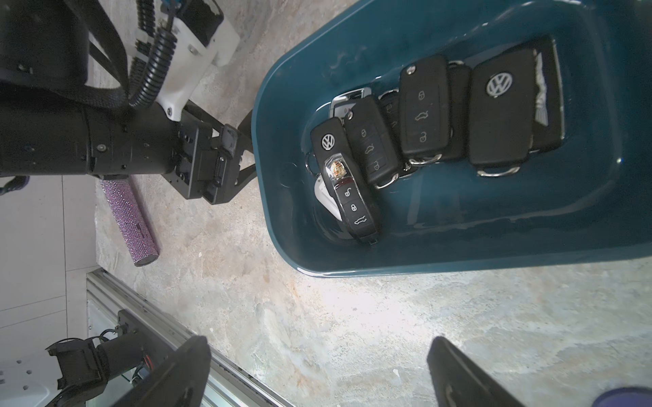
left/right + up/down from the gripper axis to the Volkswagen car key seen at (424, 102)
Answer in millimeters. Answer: 76 to the right, 80 up
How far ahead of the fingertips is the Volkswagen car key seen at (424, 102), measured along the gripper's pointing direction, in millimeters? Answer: 119
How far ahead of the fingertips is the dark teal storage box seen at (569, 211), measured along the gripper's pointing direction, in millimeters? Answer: 73
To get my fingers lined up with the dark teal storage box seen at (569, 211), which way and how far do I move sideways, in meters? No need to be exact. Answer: 0.16 to the right
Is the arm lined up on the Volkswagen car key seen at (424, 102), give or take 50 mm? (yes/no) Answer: no
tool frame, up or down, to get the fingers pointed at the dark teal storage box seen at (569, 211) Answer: up
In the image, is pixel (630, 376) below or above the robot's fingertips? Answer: below
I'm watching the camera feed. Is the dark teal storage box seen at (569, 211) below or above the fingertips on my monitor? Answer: above
